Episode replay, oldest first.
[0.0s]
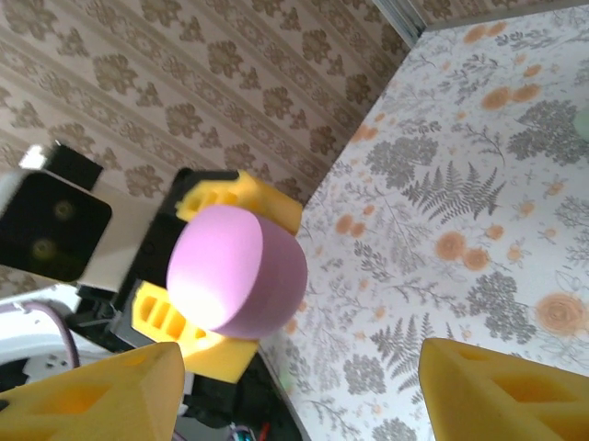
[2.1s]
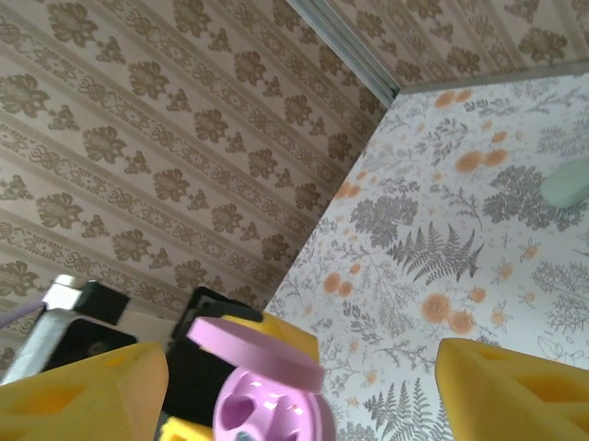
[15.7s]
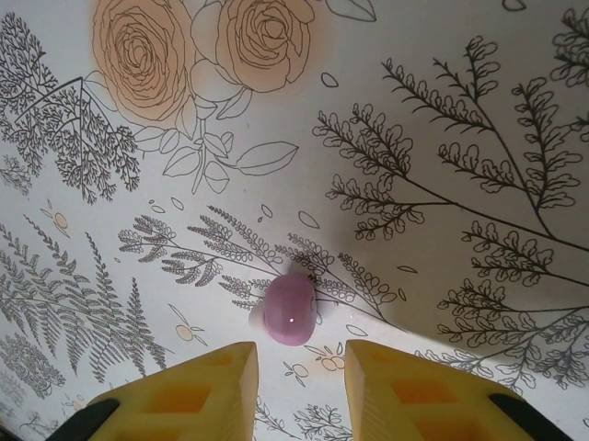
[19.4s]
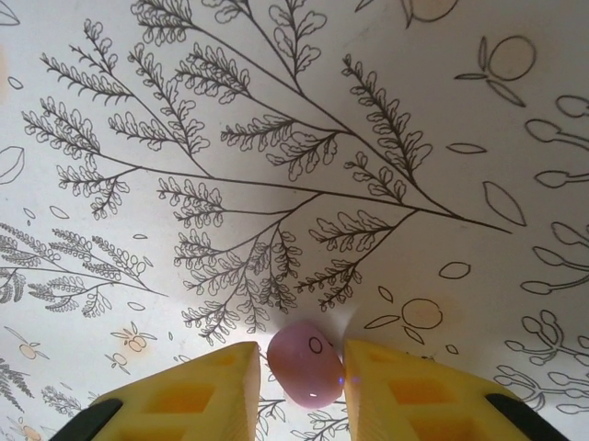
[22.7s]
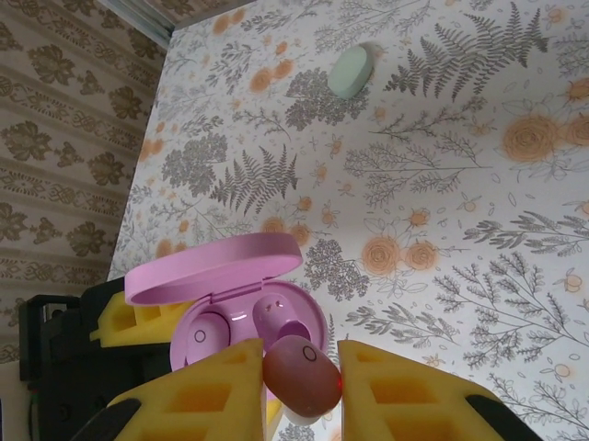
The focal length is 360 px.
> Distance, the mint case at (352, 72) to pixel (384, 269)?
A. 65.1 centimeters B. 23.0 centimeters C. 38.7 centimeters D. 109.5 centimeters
B. 23.0 centimeters
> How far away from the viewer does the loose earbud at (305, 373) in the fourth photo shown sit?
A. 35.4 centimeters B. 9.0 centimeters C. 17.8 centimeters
B. 9.0 centimeters
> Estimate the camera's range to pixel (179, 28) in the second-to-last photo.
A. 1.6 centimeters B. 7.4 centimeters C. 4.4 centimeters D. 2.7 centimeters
B. 7.4 centimeters
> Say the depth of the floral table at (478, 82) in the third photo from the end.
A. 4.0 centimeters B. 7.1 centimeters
B. 7.1 centimeters
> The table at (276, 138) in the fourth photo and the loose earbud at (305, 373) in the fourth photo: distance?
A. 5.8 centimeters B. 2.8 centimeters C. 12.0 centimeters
A. 5.8 centimeters
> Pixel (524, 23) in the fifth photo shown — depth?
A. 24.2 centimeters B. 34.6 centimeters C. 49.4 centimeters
B. 34.6 centimeters
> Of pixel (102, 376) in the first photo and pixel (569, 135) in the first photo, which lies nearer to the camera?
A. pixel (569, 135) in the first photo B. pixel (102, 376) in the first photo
B. pixel (102, 376) in the first photo
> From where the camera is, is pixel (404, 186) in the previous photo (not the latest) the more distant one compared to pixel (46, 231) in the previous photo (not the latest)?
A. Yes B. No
B. No
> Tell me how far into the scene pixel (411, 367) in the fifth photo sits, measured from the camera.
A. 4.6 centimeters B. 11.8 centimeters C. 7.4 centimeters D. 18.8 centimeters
C. 7.4 centimeters
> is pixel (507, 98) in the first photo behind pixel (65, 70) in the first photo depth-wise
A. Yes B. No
B. No
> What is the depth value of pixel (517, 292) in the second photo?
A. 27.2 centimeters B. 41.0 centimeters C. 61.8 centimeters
B. 41.0 centimeters
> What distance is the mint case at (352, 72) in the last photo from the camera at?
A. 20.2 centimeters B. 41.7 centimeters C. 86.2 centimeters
B. 41.7 centimeters
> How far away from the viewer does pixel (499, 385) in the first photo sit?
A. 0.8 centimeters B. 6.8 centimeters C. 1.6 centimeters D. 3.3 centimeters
B. 6.8 centimeters
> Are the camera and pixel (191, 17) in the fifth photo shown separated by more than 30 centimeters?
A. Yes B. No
A. Yes
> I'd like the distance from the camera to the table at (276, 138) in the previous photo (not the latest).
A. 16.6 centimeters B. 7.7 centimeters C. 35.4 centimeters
B. 7.7 centimeters
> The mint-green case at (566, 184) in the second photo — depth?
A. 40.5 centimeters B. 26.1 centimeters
A. 40.5 centimeters
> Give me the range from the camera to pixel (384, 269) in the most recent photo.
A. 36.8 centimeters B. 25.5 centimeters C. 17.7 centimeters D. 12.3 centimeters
A. 36.8 centimeters
